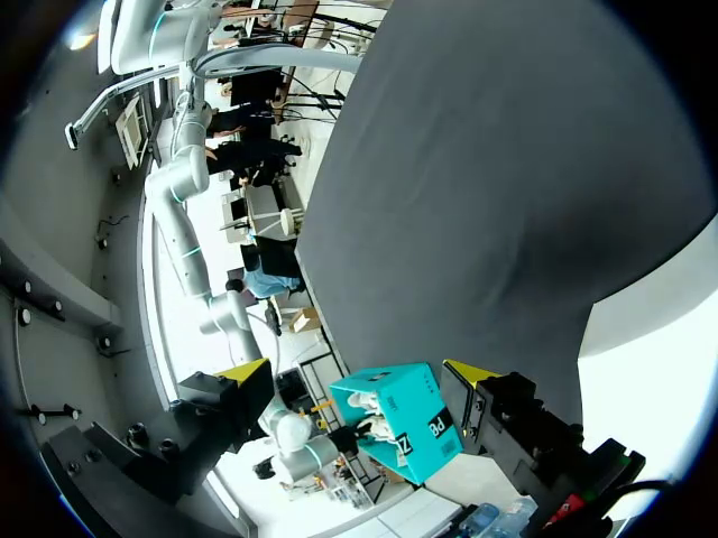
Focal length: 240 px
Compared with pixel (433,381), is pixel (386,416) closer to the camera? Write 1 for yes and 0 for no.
1
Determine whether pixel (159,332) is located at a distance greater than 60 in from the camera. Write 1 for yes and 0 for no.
1
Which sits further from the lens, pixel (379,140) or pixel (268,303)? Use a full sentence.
As for pixel (268,303) and pixel (379,140), the farther away is pixel (268,303).
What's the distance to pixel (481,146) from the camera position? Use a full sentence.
The z-distance from the camera to pixel (481,146) is 10.9 in.
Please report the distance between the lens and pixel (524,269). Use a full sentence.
The range from the camera to pixel (524,269) is 10.9 in.
